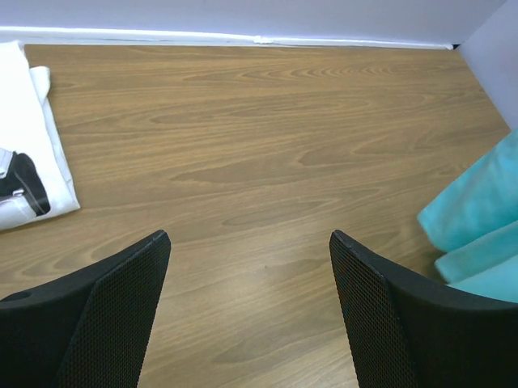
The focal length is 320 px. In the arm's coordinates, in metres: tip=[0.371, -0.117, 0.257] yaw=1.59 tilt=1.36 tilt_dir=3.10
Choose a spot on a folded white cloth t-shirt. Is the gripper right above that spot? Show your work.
Folded white cloth t-shirt: at (36, 121)
Going straight down, the gripper lands at: (192, 308)
Gap right in the picture ≈ -0.192 m
Gap up in the picture ≈ 0.180 m
Picture right, in the arm's axes = (cos(yaw), sin(yaw)) = (cos(1.59), sin(1.59)) = (-0.019, 1.000)
Picture up, in the arm's axes = (-sin(yaw), cos(yaw)) = (-1.000, -0.019)
Move = gap right × picture right + gap up × picture up = -0.192 × (-0.019, 1.000) + 0.180 × (-1.000, -0.019) = (-0.176, -0.195) m
Target = tip + move = (0.371, -0.117) + (-0.176, -0.195) = (0.195, -0.312) m
Distance to move = √((-0.176)² + (-0.195)²) = 0.263 m
Lined up (within 0.02 m)? 0.263 ≥ 0.02, so no
